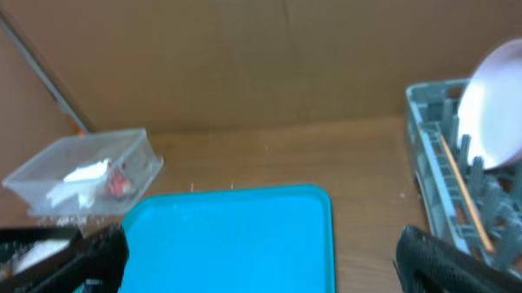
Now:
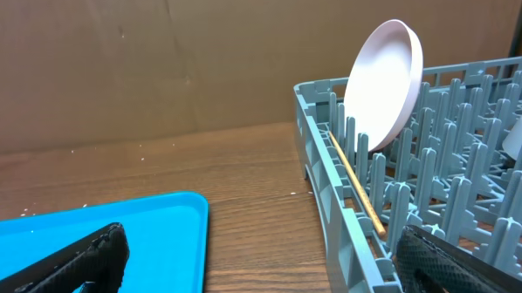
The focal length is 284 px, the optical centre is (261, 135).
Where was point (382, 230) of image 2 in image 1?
[490, 247]
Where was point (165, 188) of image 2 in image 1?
[290, 178]
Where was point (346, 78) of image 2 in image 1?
[463, 81]
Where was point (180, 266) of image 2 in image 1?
[313, 247]
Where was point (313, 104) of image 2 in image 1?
[425, 105]
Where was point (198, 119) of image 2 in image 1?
[310, 112]
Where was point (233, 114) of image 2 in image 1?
[342, 108]
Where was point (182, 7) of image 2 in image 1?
[301, 17]
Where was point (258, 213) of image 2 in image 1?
[372, 210]
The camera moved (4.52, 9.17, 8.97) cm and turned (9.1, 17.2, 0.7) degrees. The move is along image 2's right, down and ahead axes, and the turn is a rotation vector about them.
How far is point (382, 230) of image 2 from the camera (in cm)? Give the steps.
Same point in image 1: (490, 247)
Lens distortion: small
With the camera's turn undone = (490, 247) rotated by (-9.1, -17.2, -0.7) degrees = (385, 276)
Disparity in y = 276 − 230 = 46 px
Pixels from centre = 276 − 135 = 141 px
Depth = (focal length × move down − pixels from centre × move ahead) / disparity = (284 × 9.17 − 141 × 8.97) / 46 = (2604.28 − 1264.77) / 46 = 1339.51 / 46 = 29.1 cm
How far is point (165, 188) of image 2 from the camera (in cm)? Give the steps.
Same point in image 1: (290, 178)
Lens distortion: small
With the camera's turn undone = (290, 178) rotated by (-9.1, -17.2, -0.7) degrees = (204, 227)
Disparity in x = 204 − 165 = 39 px
Pixels from centre = 204 − 261 = -57 px
Depth = (focal length × move right − pixels from centre × move ahead) / disparity = (284 × 4.52 − (-57) × 8.97) / 39 = (1283.68 − (-511.29)) / 39 = 1794.97 / 39 = 46.0 cm
